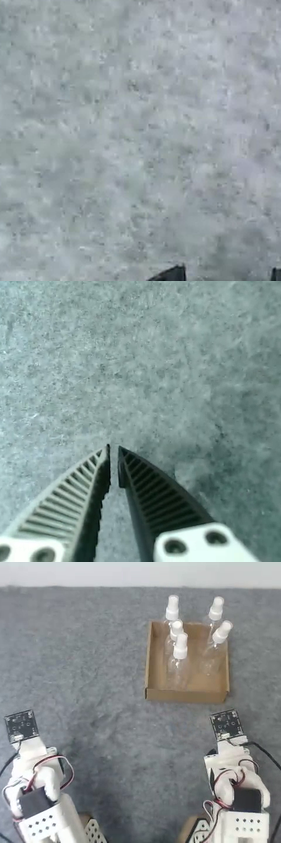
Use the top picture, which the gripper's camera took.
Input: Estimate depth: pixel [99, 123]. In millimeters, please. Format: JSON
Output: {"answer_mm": 151}
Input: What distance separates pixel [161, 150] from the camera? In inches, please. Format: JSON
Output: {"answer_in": 5.9}
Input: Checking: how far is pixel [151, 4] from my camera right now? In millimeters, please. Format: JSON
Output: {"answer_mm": 159}
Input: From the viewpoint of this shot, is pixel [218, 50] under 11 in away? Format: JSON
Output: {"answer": true}
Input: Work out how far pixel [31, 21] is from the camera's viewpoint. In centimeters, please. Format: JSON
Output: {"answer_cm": 15.9}
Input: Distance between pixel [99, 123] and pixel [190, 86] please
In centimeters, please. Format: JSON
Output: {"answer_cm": 2.6}
